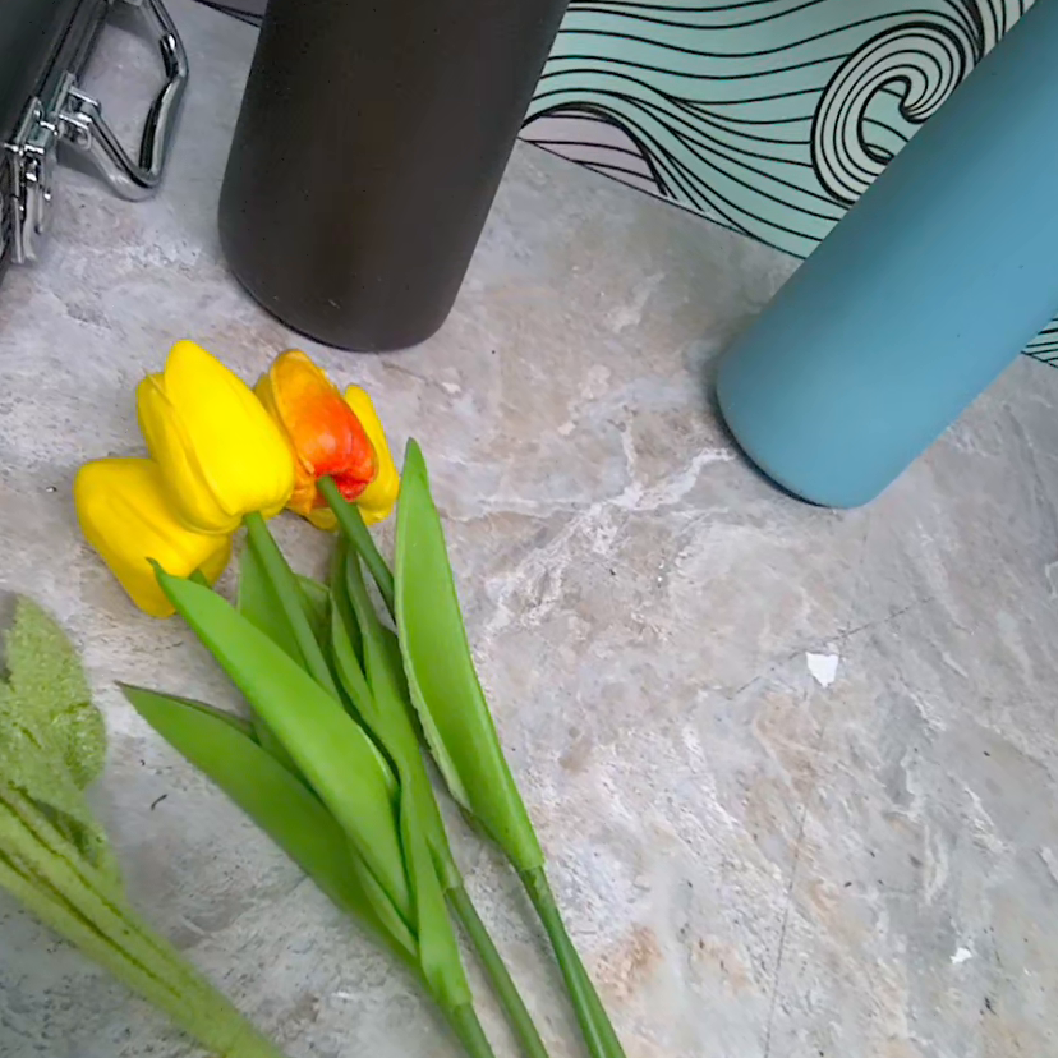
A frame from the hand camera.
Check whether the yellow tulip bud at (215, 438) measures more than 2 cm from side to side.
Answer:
yes
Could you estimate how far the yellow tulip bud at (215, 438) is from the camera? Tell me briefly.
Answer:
Roughly 22.0 cm.
